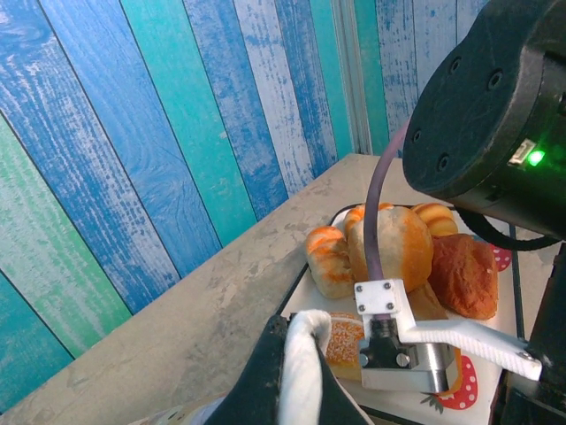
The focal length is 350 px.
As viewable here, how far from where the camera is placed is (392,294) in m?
0.156

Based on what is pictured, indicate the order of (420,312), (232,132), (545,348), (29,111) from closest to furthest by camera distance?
(545,348), (420,312), (29,111), (232,132)

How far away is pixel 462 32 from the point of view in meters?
0.624

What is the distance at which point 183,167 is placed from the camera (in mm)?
569

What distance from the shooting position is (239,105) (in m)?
0.624

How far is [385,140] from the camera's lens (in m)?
0.854

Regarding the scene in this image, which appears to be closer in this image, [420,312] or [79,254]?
[420,312]

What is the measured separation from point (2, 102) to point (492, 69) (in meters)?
0.494

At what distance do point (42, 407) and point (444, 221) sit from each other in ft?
1.878

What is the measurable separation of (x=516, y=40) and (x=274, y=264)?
1.594ft

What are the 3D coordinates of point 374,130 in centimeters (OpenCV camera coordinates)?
(22.5, -20.5, 86.1)

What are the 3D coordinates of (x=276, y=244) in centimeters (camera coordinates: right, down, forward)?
(-1.4, 5.5, 60.2)

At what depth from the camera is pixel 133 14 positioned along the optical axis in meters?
0.473

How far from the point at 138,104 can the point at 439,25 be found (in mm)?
560

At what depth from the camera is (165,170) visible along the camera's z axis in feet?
1.801

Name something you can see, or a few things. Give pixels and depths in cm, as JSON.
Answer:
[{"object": "tray", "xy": [398, 409], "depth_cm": 31.9}]

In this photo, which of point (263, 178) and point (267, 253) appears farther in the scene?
point (263, 178)

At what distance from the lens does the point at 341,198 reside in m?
0.681
